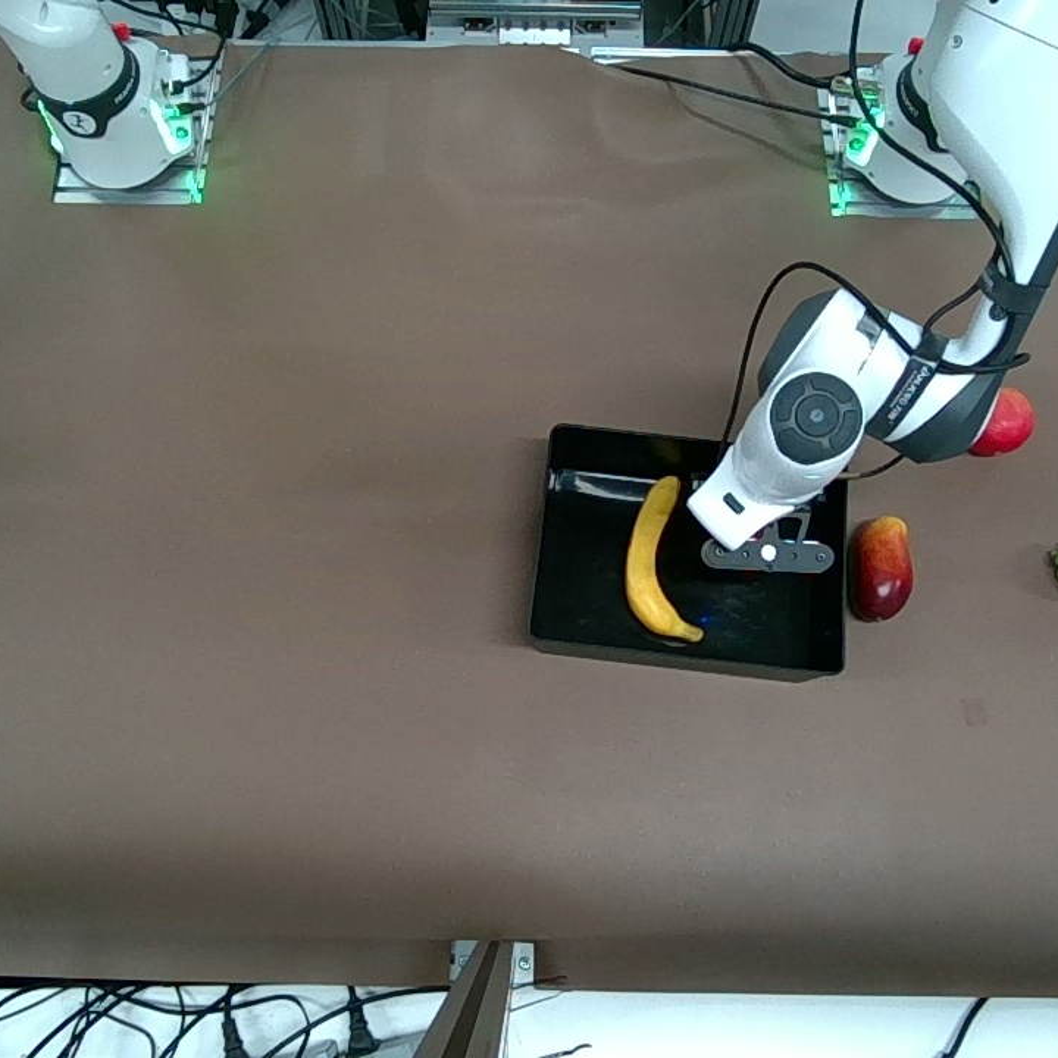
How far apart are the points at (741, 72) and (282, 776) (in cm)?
110.1
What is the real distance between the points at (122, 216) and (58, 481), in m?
0.38
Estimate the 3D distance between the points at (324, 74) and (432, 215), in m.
0.28
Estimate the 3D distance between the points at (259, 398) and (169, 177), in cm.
36.3
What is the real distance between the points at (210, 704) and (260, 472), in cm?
27.7
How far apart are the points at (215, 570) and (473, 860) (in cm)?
43.3
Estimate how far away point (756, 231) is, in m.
1.24
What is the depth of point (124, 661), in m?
1.06
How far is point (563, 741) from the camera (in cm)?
103.6
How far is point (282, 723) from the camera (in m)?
1.04
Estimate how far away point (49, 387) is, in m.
1.17
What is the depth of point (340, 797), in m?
1.01
